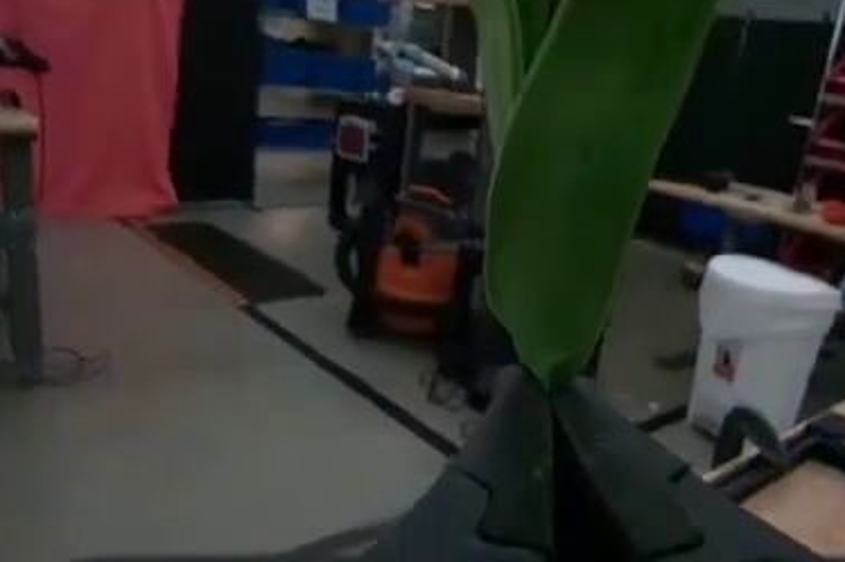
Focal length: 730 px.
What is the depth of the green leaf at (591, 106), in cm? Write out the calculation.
Real size ≈ 2.0 cm
Edge pixels: (527, 83), (665, 134)
Size in the image = √((665 - 527)² + (134 - 83)²) = 147 px
Distance from the camera = focal length × real size / size in the image = 730 × 2.0 / 147 = 9.9 cm
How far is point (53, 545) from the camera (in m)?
1.634
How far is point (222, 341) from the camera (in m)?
2.792
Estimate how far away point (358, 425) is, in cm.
231.9
